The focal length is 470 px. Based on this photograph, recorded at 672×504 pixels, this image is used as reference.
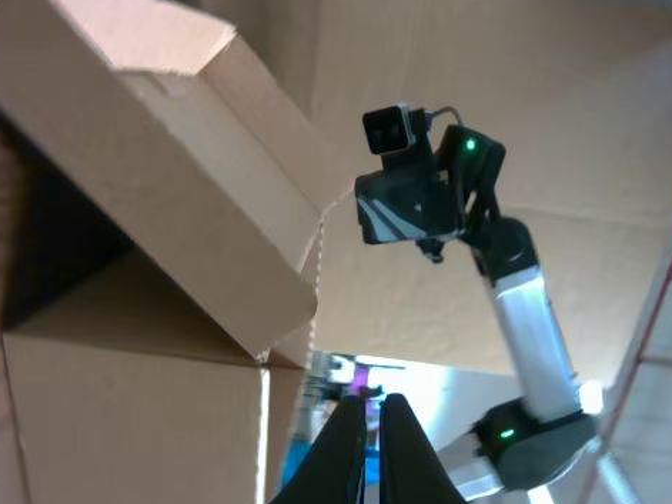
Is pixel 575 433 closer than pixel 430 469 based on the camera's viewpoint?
No

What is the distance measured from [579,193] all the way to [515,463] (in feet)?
2.02

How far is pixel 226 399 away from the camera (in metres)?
0.18

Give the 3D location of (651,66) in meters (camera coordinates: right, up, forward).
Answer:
(0.590, 0.348, 0.818)

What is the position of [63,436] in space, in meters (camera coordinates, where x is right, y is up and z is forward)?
(-0.112, -0.076, 0.198)

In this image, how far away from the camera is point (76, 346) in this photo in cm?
18.2

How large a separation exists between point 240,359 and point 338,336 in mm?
922

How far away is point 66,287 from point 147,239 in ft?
0.29

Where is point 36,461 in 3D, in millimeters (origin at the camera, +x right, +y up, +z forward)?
(-128, -90, 206)

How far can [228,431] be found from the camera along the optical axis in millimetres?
192

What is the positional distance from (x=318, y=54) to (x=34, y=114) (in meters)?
0.81

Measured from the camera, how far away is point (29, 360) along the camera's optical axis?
187 millimetres

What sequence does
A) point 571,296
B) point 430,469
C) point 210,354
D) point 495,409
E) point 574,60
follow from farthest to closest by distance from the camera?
1. point 571,296
2. point 574,60
3. point 495,409
4. point 210,354
5. point 430,469

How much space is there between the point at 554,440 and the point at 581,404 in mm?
51

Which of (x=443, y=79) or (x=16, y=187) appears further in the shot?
(x=443, y=79)

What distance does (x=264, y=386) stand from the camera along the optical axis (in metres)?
0.18

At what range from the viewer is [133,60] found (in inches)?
9.57

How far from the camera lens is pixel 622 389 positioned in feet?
10.72

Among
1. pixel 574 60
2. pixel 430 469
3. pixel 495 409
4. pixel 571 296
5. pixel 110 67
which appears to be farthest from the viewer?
pixel 571 296

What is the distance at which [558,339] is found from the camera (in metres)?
0.50

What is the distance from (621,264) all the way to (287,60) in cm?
80.2

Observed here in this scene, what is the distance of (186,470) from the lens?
20.3cm

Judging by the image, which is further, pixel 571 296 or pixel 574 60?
pixel 571 296
